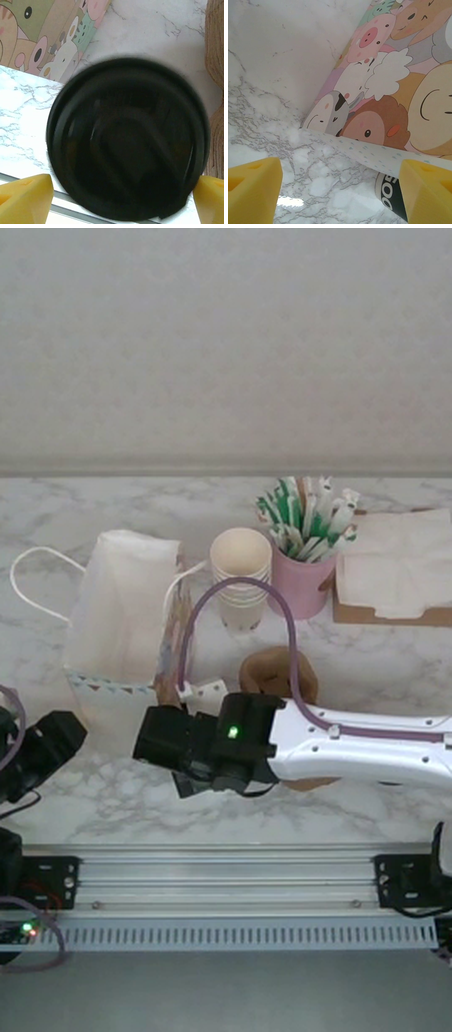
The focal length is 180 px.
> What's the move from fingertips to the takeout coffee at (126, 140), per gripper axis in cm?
Right 0 cm, up 3 cm and back 0 cm
